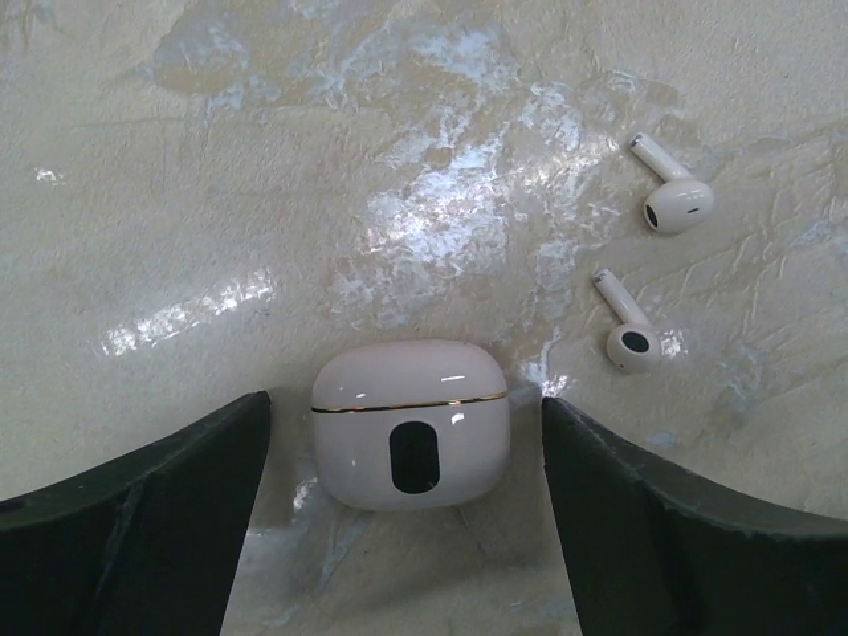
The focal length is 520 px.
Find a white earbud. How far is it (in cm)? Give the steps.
Location: (681, 202)
Opposite edges: (644, 209), (680, 165)
Apparent size = √((680 - 644)² + (209 - 165)²) = 57 px
Real size ≈ 1.7 cm
Depth = focal length · real size / apparent size = 520 · 1.7 / 57 = 15.5 cm
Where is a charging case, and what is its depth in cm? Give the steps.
Location: (411, 416)
Opposite edges: (314, 433), (508, 417)
Apparent size = √((508 - 314)² + (433 - 417)²) = 195 px
Real size ≈ 5.1 cm
Depth = focal length · real size / apparent size = 520 · 5.1 / 195 = 13.6 cm
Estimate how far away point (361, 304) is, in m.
0.152
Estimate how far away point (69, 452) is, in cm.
15.0
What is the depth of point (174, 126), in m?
0.148
